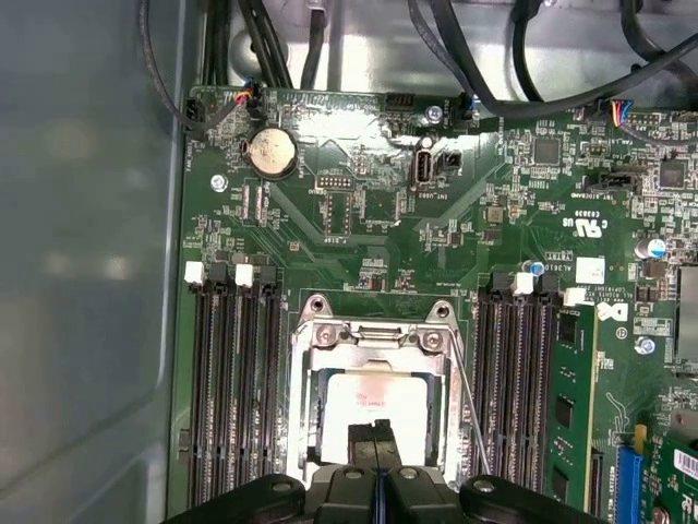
Query: The way shinier silver cpu cover @ column 371, row 342 is how far from the camera?
Result: 18.7cm
Query: Report the depth value at the surface at column 638, row 305.
Result: 19.4cm
Query: So how far away from us is the surface at column 99, row 204 in this picture?
Result: 13.3cm
Query: Depth to the surface at column 340, row 72, please.
Result: 20.8cm
Query: Guess how far the surface at column 485, row 368 is from the lens.
Result: 19.0cm
Query: What distance is the surface at column 307, row 317 from the camera at?
Result: 19.1cm
Query: What depth would a depth sensor at the camera report for the surface at column 651, row 255?
Result: 18.7cm
Query: Checking: how far is the surface at column 550, row 449 from my camera right now?
Result: 18.6cm
